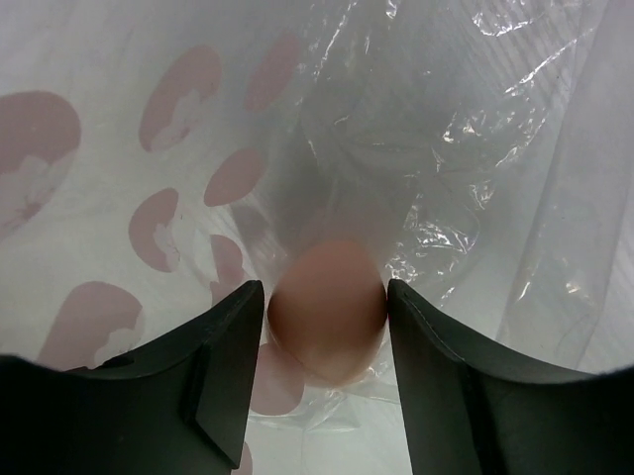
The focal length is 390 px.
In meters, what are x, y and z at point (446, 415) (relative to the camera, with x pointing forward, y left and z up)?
(0.076, -0.025, -0.035)

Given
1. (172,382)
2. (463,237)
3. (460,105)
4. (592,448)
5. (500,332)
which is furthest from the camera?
(500,332)

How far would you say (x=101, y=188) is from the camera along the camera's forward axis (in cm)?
16.5

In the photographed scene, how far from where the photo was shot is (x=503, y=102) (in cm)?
13.1

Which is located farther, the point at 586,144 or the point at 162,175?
the point at 162,175

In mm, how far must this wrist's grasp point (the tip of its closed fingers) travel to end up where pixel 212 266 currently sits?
59

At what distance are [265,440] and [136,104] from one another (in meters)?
0.188

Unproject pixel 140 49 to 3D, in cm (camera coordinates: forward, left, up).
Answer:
(13.6, 6.5, 6.7)

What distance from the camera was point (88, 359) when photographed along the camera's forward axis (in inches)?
8.63

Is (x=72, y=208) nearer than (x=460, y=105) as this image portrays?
No

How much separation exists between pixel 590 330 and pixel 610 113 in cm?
9.7

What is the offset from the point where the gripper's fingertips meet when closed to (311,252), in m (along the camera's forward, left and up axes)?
(0.006, 0.005, 0.013)

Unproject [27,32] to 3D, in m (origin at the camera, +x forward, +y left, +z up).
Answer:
(0.137, 0.106, 0.074)

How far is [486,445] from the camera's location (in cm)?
6.2

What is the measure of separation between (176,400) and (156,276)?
131 millimetres

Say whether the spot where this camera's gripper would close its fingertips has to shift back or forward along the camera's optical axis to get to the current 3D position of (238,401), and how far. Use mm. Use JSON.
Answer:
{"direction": "back", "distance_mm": 41}

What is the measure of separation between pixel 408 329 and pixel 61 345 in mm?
205

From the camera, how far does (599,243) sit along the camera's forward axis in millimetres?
151

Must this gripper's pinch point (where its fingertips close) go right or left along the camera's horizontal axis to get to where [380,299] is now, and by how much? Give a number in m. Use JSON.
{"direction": "right", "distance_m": 0.021}

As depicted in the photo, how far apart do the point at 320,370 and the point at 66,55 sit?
5.84 inches

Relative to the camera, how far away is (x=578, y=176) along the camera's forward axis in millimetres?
139

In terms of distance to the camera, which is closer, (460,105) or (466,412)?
(466,412)

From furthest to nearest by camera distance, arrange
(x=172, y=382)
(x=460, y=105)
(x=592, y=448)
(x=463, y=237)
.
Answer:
(x=463, y=237), (x=460, y=105), (x=172, y=382), (x=592, y=448)

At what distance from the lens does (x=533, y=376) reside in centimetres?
6.1

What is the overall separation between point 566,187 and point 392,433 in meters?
0.161

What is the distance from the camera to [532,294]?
166 mm

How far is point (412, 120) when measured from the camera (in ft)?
0.449
